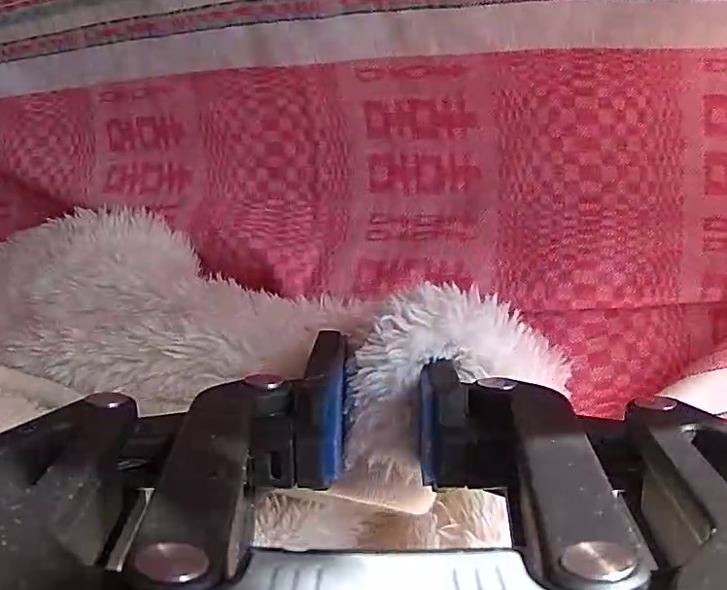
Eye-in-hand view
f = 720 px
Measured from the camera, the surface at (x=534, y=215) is 9 inches away.
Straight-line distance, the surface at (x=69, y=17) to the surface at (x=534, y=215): 8 inches.
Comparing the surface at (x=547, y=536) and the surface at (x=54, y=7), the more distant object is the surface at (x=54, y=7).
